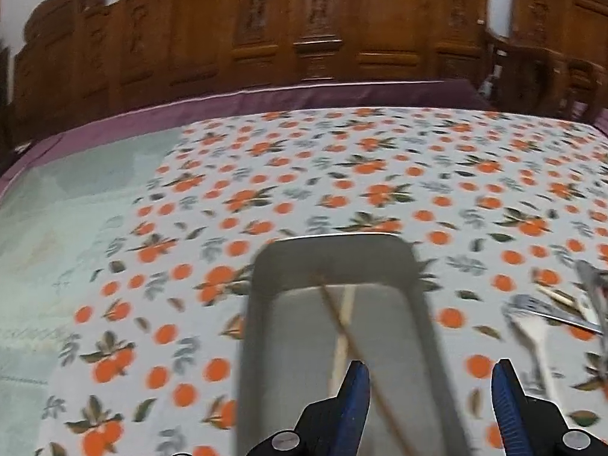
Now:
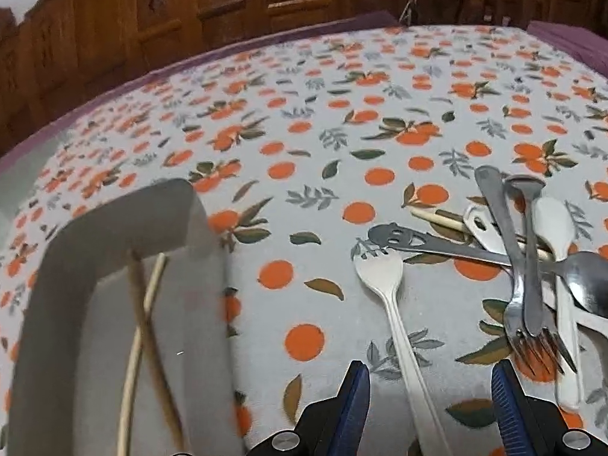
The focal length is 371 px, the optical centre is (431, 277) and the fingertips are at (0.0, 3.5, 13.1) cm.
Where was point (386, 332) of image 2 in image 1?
[532, 365]
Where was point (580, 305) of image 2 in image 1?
out of view
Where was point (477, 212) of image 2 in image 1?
[584, 296]
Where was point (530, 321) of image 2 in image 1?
out of view
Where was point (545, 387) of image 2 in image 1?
out of view
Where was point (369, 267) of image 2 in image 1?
[525, 321]
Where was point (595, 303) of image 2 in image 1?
out of view
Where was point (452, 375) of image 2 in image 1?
[569, 396]
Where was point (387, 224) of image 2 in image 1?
[524, 294]
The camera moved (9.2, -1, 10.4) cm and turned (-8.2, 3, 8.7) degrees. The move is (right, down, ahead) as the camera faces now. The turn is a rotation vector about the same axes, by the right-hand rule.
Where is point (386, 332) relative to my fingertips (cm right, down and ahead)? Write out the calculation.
In image 1: (532, 365)
Lens distortion: small
Without the rotation = (532, 365) rotated by (8.2, -3, -8.7) degrees = (517, 296)
Disparity in x = 517 - 386 = 131 px
Pixels from centre = 517 - 431 = 86 px
Depth = (focal length × move right - pixels from centre × move ahead) / disparity = (371 × 9.2 - 86 × 10.4) / 131 = (3413.2 - 894.4) / 131 = 2518.8 / 131 = 19.2 cm
Right of the camera = (x - centre x) × depth / focal length = (386 - 431) × 19.2 / 371 = -2.3 cm
Down from the camera = (y - centre y) × depth / focal length = (332 - 277) × 19.2 / 371 = 2.8 cm
From the fingertips = (right, down, depth) - fingertips = (-2.3, 2.8, 19.2) - (0.0, 3.5, 13.1) = (-2.3, -0.7, 6.1) cm
Would the fingertips close on that exact spot? no
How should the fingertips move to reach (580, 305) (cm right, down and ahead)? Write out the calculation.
In image 1: out of view, so can't triangulate
Estimated depth ≈ 18.9 cm
Right of the camera ≈ 8.0 cm
Down from the camera ≈ 1.5 cm
From the fingertips = (right, down, depth) - fingertips = (8.0, 1.5, 18.9) - (0.0, 3.5, 13.1) = (8.0, -2.0, 5.8) cm
Would the fingertips close on that exact spot? no
